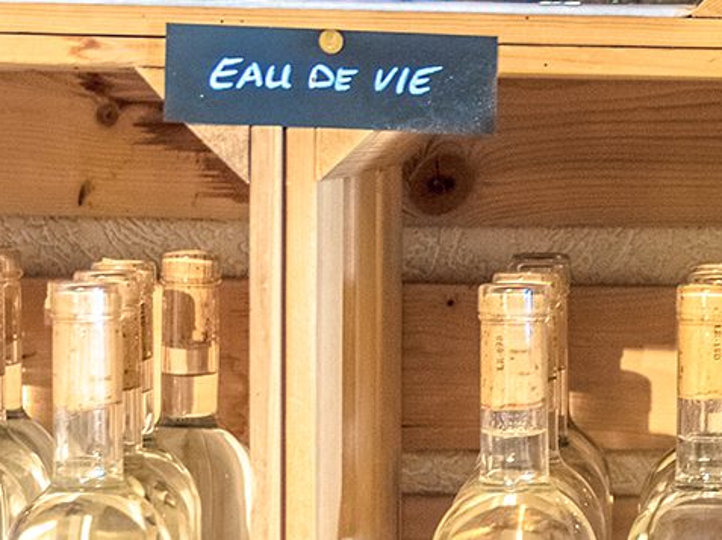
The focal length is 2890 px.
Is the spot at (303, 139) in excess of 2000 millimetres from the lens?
no
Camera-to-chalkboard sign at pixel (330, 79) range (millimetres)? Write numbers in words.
one thousand one hundred eight millimetres
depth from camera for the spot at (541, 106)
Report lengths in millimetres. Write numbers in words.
one thousand three hundred ninety-four millimetres
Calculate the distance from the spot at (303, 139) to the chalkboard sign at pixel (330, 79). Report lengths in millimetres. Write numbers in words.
twenty-eight millimetres
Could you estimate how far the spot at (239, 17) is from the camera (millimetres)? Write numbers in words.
one thousand one hundred nine millimetres
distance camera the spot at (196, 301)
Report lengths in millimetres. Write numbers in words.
one thousand two hundred twenty-nine millimetres
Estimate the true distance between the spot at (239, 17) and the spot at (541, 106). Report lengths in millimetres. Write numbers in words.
three hundred four millimetres
